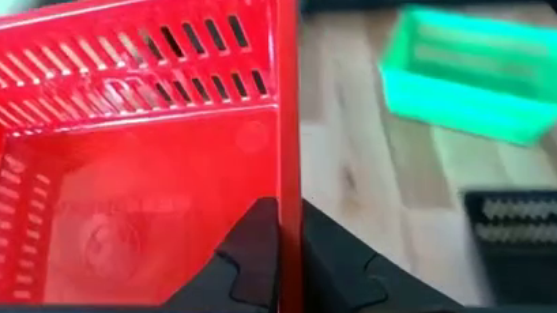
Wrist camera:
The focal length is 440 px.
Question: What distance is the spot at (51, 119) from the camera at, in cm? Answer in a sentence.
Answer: The spot at (51, 119) sits about 19.1 cm away.

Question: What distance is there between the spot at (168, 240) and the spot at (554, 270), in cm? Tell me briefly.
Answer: Looks like 29.1 cm.

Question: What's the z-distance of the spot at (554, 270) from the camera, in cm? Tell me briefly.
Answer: Approximately 32.8 cm.

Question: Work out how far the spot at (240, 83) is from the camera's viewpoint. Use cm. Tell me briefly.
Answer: Maybe 18.2 cm.

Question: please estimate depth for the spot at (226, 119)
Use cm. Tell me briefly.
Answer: Around 18.3 cm.

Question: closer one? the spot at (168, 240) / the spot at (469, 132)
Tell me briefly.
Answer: Going with the spot at (168, 240).

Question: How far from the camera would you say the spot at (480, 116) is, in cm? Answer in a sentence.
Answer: The camera is 40.2 cm from the spot at (480, 116).

